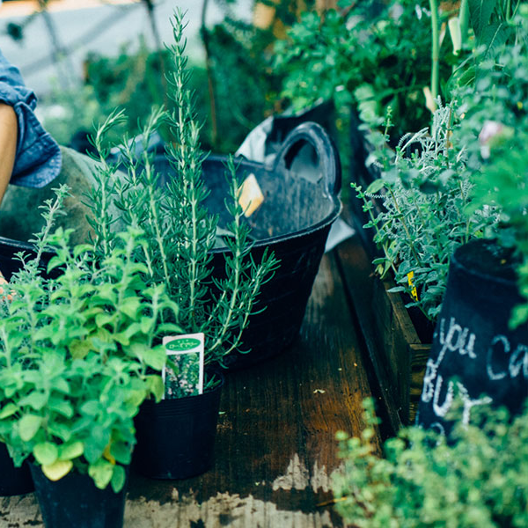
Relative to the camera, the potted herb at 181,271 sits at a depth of one hundred nine centimetres.
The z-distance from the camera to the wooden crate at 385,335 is one hundred twenty-four centimetres.
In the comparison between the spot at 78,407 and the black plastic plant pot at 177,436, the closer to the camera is the spot at 78,407.
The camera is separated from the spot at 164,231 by one hundred eight centimetres.
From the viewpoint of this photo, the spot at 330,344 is one hundred thirty-eight centimetres away.
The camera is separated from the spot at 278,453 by one hundred thirteen centimetres.
